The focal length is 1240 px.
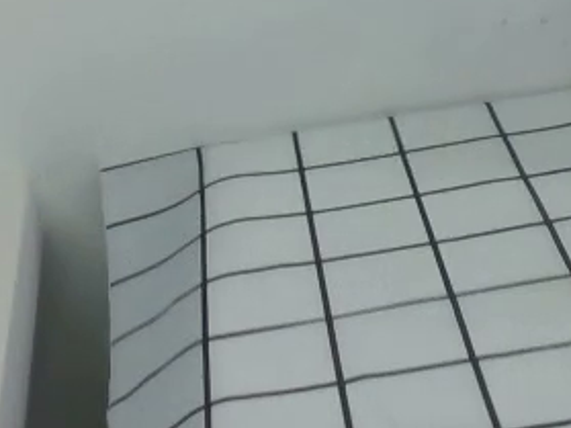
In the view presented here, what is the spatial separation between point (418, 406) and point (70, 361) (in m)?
0.245

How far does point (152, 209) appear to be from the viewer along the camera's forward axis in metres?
0.553

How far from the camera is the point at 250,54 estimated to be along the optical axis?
56.3 centimetres

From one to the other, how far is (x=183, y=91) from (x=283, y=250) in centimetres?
10.6

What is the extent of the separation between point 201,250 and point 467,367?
5.38 inches

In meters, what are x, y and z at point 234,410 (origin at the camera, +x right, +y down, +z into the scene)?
(-0.017, 0.067, 0.429)

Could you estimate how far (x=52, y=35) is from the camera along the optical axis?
0.550 metres

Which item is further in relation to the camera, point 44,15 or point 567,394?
point 44,15

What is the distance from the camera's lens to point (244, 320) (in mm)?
471

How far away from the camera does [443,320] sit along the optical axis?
0.454 m

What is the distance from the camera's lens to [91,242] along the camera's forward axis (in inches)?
23.67

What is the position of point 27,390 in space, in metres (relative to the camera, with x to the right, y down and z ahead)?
(-0.097, 0.066, 0.476)

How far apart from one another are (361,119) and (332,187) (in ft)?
0.188

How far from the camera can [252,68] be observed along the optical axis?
56.7 centimetres

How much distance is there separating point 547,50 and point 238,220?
0.169 m

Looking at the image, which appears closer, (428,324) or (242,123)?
(428,324)

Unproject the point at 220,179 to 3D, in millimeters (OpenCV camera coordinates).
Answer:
(-30, -16, 565)

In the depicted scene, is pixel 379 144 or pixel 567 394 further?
pixel 379 144

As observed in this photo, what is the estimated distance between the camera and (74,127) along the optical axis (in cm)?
57.6

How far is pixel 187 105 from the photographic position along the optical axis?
57.5 cm

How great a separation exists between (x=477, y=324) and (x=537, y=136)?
0.140 meters
